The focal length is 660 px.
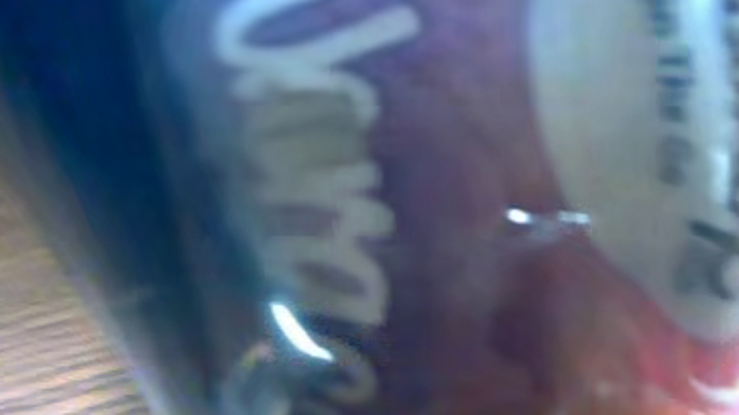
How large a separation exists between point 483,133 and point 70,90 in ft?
0.217

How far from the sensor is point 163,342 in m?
0.123

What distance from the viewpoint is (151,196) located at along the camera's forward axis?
11.5 cm

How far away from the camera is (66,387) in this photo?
0.416 ft

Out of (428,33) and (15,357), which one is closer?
(428,33)

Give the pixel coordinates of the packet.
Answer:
[418, 151]

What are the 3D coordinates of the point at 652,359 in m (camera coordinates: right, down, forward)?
(0.053, 0.028, 0.117)

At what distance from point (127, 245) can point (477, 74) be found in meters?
0.066

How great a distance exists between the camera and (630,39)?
0.101 meters

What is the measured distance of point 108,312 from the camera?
122 millimetres

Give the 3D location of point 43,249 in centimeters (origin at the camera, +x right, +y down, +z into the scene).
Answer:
(-5.4, 0.7, 11.9)

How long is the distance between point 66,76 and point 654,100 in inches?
3.70

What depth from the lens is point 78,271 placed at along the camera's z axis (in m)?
0.120

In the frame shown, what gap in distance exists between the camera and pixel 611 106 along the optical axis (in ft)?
0.344

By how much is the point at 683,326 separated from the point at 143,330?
9.7 centimetres

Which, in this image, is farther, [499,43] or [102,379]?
[102,379]

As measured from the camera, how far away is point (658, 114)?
4.10 inches
